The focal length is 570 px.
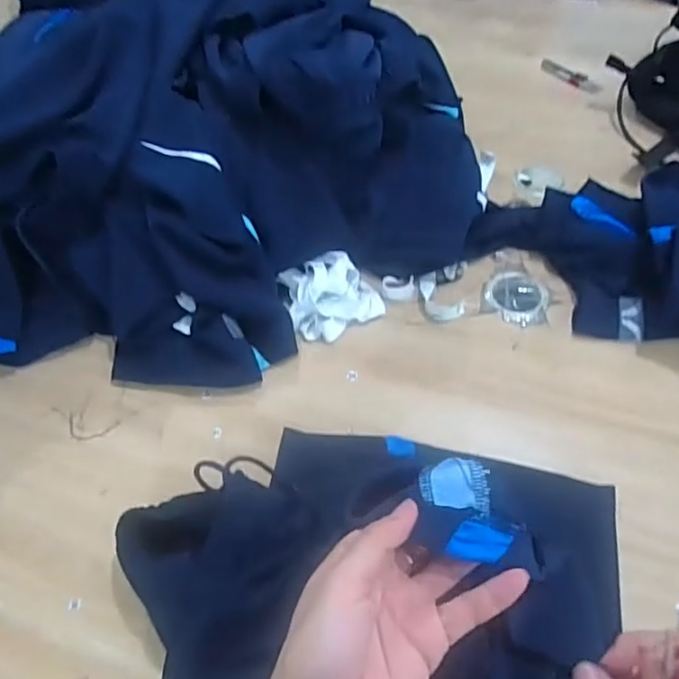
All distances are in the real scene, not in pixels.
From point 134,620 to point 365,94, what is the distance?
0.50 metres

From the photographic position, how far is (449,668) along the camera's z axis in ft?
1.28

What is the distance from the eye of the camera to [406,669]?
0.915 ft

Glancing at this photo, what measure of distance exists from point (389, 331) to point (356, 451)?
0.486 ft

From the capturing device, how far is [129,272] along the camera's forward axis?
1.872 feet

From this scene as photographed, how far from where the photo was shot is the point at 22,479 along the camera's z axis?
53.9 centimetres

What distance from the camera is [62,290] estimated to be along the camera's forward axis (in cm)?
58.7

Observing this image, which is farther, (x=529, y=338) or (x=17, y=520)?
(x=529, y=338)

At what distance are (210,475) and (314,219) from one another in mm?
287

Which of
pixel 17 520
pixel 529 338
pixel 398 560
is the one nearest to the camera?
pixel 398 560

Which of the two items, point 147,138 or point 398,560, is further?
point 147,138

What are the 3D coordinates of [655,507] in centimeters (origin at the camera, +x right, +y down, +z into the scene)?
(27.3, 14.5, 49.9)

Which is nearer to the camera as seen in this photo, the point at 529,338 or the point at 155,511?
the point at 155,511

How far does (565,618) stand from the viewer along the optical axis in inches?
16.75

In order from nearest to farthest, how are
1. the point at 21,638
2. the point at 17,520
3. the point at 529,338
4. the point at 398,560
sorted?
the point at 398,560, the point at 21,638, the point at 17,520, the point at 529,338

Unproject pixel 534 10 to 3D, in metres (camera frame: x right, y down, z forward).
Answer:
(0.327, -0.553, 0.960)

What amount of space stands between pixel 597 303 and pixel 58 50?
0.61 m

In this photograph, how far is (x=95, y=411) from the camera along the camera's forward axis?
0.58 metres

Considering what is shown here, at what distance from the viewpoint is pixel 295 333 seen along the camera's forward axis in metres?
0.61

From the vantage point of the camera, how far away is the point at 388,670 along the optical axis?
27.6 cm

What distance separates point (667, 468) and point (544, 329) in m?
0.17

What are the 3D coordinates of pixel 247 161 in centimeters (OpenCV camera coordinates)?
(-9.3, -17.9, 57.3)

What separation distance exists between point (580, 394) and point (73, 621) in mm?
494
